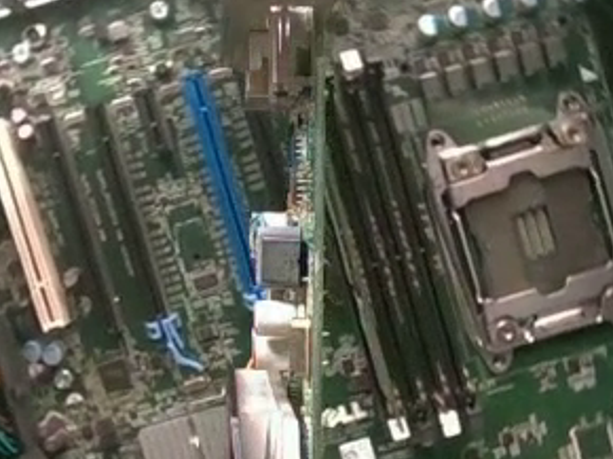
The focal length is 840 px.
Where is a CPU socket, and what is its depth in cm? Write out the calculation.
Location: (531, 197)
Edges: (510, 133), (565, 331)
Span in the image = √((565 - 510)² + (331 - 133)²) = 205 px
Actual span ≈ 8.4 cm
Distance from the camera = focal length · actual span / span in the image = 840 · 8.4 / 205 = 34.4 cm
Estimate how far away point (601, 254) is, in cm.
33.9
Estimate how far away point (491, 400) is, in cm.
34.6
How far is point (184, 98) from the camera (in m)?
0.332
